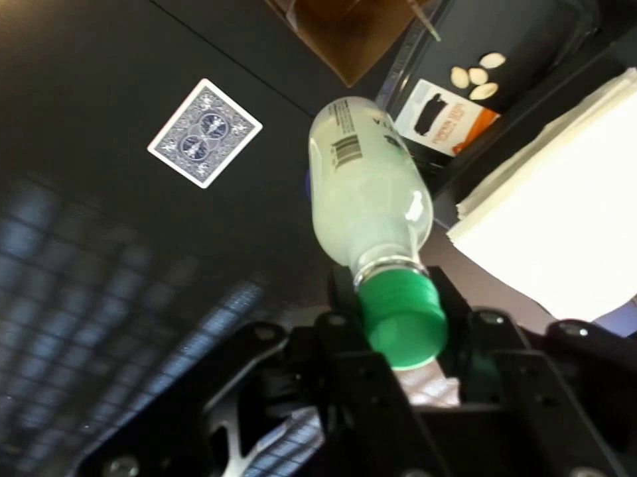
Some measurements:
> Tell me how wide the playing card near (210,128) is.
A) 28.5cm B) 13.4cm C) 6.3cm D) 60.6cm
C
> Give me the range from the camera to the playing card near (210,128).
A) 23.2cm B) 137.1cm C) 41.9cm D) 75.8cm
C
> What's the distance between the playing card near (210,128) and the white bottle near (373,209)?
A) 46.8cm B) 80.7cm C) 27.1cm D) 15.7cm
C
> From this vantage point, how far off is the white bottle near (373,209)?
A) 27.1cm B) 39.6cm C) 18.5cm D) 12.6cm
C
